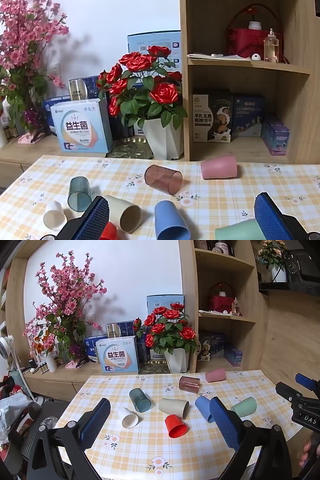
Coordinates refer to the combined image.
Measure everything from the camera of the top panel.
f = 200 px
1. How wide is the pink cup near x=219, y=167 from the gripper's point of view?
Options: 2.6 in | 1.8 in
2.6 in
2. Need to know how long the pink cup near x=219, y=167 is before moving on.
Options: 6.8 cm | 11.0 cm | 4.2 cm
11.0 cm
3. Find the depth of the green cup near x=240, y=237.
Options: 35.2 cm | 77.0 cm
35.2 cm
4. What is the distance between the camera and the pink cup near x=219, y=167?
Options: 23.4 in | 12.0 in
23.4 in
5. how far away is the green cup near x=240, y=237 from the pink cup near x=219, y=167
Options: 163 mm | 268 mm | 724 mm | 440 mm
268 mm
